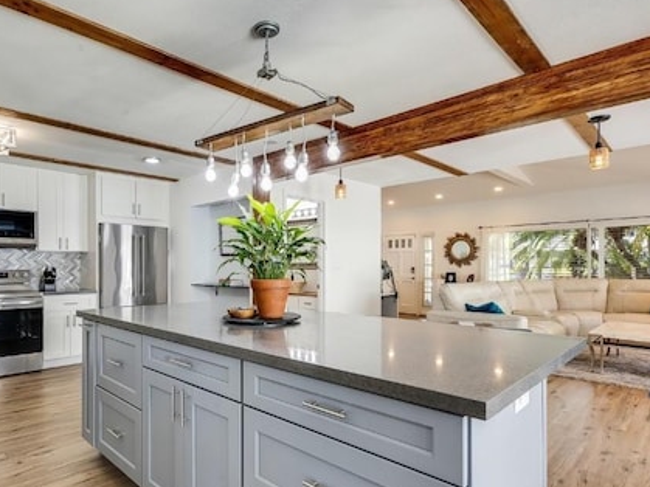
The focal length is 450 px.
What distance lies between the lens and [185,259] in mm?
5546

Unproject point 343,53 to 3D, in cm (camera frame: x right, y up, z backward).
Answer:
(9, 101, -247)

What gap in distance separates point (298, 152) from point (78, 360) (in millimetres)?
3391

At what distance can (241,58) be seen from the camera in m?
2.45

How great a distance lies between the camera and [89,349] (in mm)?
2489

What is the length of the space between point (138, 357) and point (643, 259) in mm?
8060

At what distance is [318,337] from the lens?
1.79 m

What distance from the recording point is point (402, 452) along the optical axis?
1.13 meters

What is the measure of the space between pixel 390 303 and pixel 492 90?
184 inches

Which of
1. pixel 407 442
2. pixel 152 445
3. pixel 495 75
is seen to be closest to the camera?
pixel 407 442

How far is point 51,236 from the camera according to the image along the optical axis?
4.75 m

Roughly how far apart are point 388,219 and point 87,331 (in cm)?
860

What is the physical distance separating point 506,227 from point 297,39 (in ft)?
24.5

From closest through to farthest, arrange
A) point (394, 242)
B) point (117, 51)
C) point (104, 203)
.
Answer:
point (117, 51), point (104, 203), point (394, 242)

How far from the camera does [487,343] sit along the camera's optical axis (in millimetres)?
1720

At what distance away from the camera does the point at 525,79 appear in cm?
289

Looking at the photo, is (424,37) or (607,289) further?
(607,289)

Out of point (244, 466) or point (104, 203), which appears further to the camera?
point (104, 203)

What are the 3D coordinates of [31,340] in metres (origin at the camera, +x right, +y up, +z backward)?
(-3.01, -1.00, -4.29)

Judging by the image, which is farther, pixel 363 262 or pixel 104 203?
pixel 363 262

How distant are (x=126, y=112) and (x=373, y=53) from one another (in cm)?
186

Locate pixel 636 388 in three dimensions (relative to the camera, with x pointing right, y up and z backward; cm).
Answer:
(281, -133, -439)

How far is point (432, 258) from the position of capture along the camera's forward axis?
32.2ft
